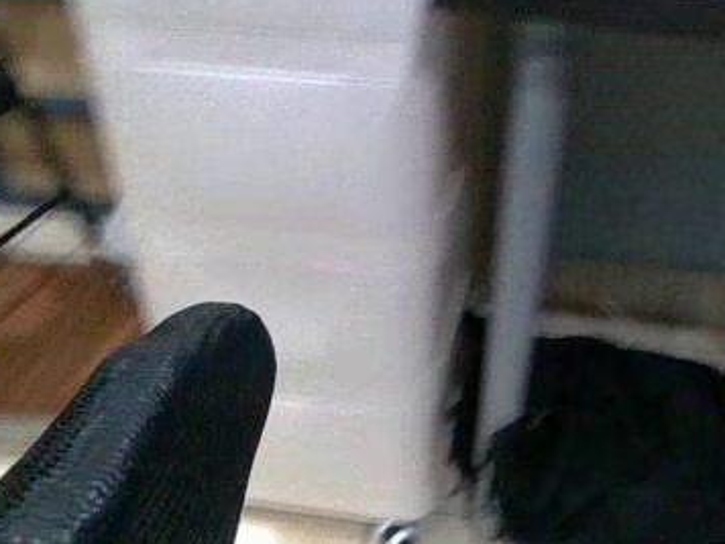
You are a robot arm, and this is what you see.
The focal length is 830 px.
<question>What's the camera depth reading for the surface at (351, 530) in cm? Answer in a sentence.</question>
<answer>I'd estimate 98 centimeters.</answer>
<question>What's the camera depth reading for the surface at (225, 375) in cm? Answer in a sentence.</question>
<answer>I'd estimate 9 centimeters.</answer>
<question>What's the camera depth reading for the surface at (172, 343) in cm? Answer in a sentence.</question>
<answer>I'd estimate 8 centimeters.</answer>
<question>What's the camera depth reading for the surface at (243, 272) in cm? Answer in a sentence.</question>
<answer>I'd estimate 79 centimeters.</answer>
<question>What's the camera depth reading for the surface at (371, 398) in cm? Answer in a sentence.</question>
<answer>I'd estimate 84 centimeters.</answer>
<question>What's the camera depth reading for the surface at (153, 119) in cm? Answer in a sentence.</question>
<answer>I'd estimate 72 centimeters.</answer>
